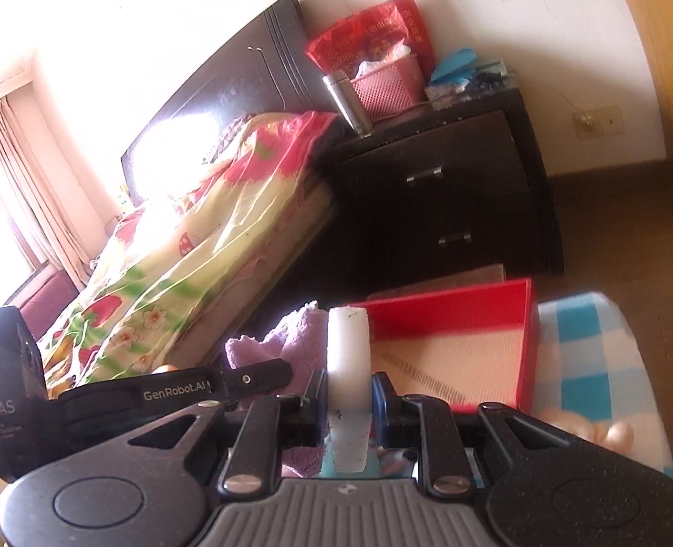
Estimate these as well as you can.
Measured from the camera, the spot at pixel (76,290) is 2.2 meters away.
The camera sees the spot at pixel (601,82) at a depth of 0.7 meters.
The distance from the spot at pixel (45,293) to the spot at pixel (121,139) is 1.4 meters.
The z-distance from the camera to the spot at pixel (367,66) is 0.9 meters.
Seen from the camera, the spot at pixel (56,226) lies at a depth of 2.1 meters.
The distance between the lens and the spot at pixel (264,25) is 1.0 meters.
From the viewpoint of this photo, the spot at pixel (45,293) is 2.1 meters away.
